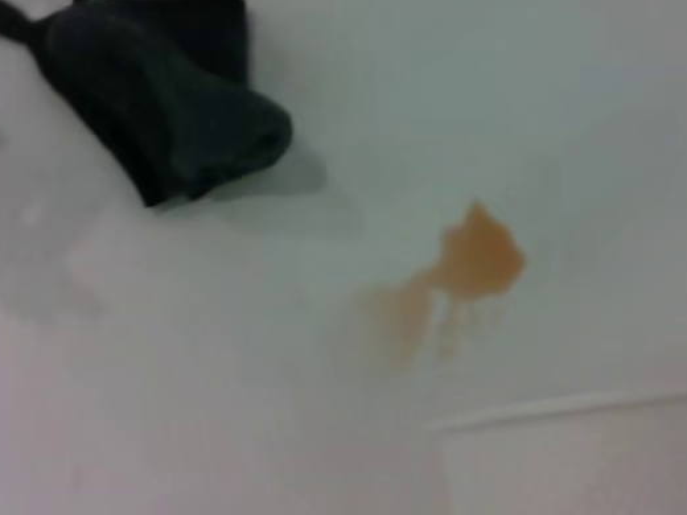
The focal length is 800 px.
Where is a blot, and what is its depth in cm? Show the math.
Position in the image: (480, 264)
Edge pixels: (382, 345), (513, 239)
Size in pixels = √((513 − 382)² + (345 − 239)²) = 169 px
True size ≈ 6.3 cm
Distance from the camera = focal length × true size / size in pixels = 800 × 6.3 / 169 = 29.8 cm
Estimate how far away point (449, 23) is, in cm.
35.3
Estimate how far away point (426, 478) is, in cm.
25.6
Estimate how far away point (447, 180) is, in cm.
31.1
